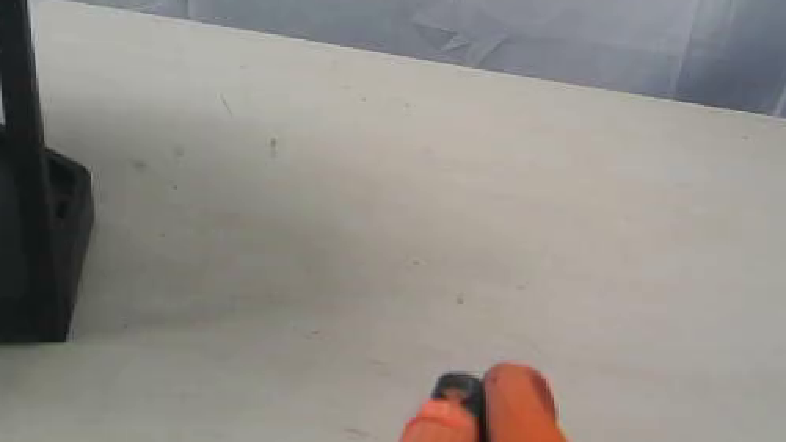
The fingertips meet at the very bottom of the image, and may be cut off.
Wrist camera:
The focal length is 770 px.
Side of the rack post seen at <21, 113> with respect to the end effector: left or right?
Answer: left
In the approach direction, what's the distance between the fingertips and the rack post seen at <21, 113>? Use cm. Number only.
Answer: 17.7
